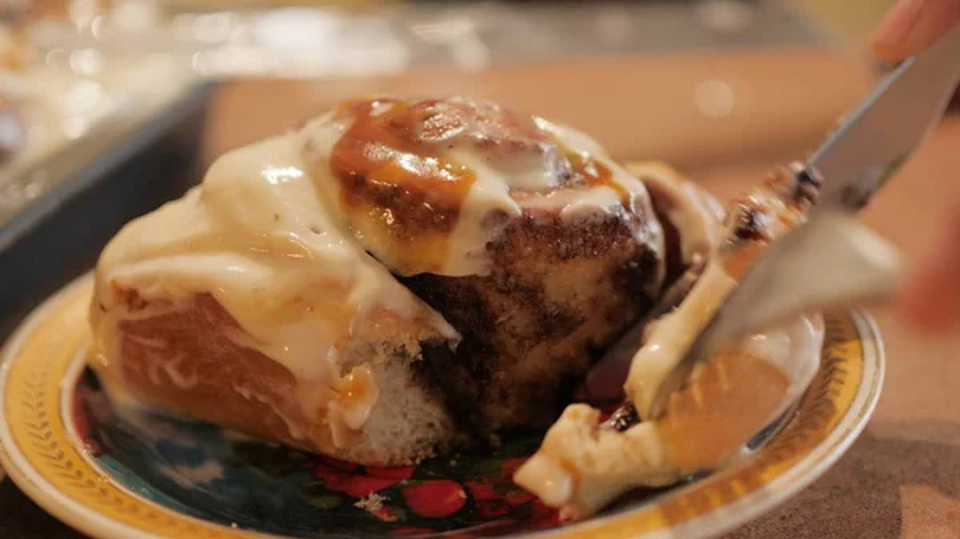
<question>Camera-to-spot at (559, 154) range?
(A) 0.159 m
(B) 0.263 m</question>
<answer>B</answer>
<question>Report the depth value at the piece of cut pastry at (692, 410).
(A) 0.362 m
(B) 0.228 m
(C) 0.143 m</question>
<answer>B</answer>
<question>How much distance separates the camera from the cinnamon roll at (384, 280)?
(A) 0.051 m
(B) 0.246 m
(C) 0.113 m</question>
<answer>B</answer>
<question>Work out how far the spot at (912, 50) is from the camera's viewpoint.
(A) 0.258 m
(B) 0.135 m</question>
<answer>A</answer>
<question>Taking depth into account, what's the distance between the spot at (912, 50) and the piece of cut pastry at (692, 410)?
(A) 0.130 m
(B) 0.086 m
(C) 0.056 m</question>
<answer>B</answer>
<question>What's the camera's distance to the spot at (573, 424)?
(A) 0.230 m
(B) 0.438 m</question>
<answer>A</answer>
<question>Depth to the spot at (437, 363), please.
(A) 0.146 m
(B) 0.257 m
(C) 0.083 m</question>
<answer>B</answer>
